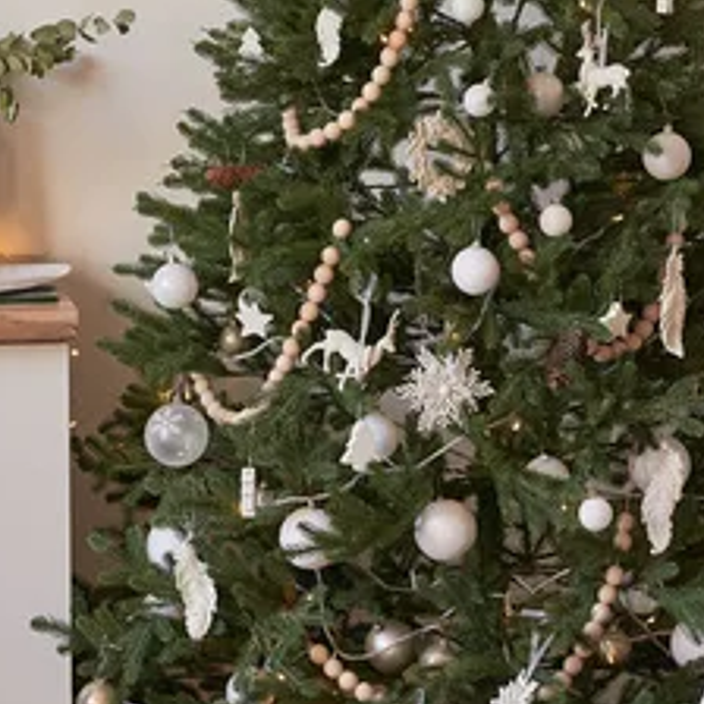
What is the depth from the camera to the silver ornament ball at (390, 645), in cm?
278.3
